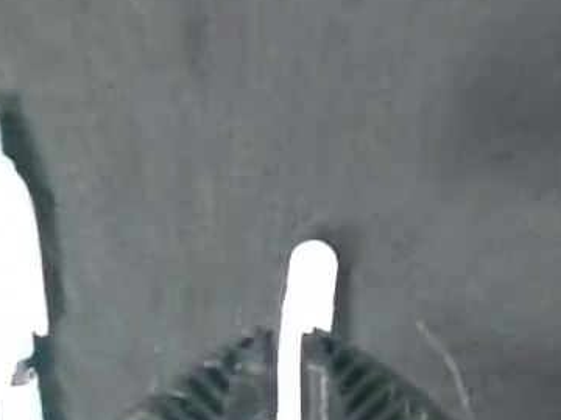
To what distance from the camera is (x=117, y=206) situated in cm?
17.9

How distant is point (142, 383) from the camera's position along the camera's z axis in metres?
0.194

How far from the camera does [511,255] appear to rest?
170 mm

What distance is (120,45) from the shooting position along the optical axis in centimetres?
16.8

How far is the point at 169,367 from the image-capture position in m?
0.192

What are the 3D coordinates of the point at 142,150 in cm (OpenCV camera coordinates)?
(-3.3, -1.4, 17.4)

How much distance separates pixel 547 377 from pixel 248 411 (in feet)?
0.335

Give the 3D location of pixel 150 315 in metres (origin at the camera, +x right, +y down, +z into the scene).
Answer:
(-0.034, 0.028, 0.188)

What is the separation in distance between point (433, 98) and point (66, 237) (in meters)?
0.097

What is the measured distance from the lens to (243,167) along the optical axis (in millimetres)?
172

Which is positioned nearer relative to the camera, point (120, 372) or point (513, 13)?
point (513, 13)

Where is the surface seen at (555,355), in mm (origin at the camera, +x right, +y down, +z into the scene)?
(72, 38, 177)

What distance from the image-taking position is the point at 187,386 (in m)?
0.110

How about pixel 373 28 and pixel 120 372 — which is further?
pixel 120 372

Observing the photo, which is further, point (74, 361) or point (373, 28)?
point (74, 361)

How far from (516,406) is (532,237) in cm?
4.9

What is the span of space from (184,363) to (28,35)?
0.089 m

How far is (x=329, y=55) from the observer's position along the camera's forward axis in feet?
0.533

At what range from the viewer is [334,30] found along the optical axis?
0.528 ft

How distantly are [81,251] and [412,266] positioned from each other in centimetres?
8.4

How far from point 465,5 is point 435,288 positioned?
68 mm
